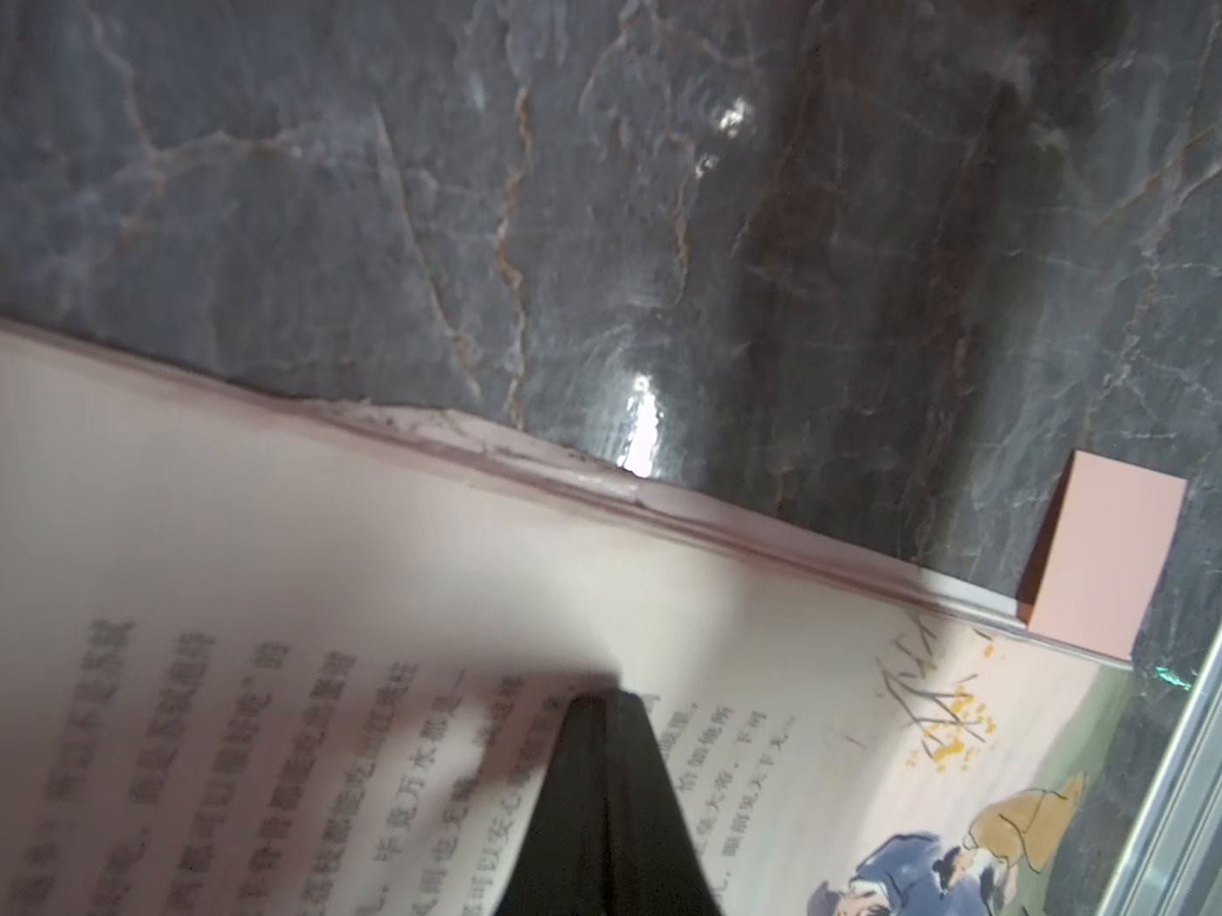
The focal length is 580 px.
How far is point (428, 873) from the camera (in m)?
0.093
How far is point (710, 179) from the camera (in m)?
0.087
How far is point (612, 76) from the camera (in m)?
0.079
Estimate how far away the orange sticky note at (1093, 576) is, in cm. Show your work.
Actual size ≈ 4.5 cm
Opposite edges: (1072, 644), (1130, 464)
Size in the image = √((1130 − 1072)² + (644 − 464)²) = 189 px
Distance = focal length × actual size ÷ size in the image = 580 × 4.5 ÷ 189 = 13.8 cm
